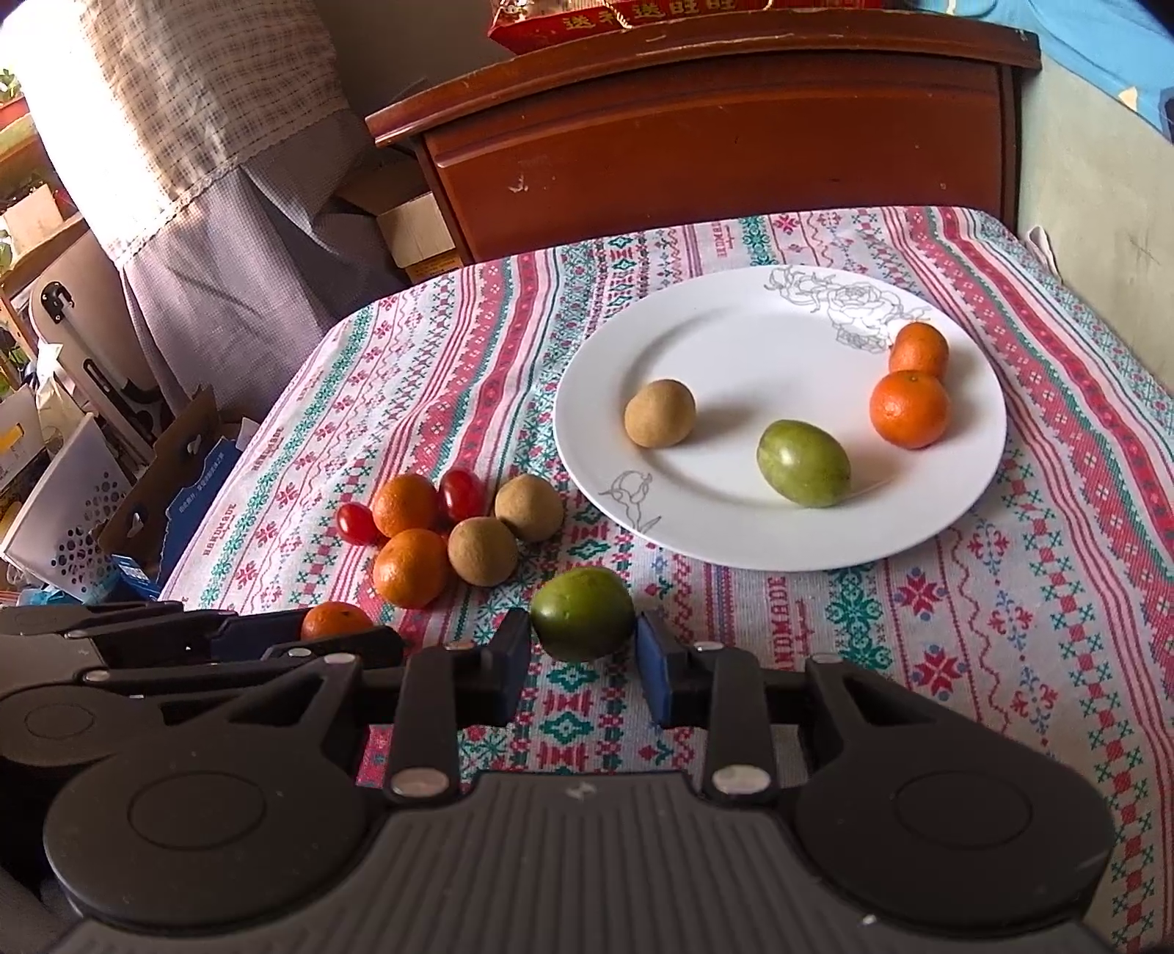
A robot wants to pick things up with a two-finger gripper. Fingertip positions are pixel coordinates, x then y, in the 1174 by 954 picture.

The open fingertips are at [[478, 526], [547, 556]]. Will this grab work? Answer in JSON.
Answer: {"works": true}

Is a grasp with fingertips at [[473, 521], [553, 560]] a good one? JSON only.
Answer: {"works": true}

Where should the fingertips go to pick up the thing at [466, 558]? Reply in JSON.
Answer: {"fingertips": [[489, 499], [579, 531]]}

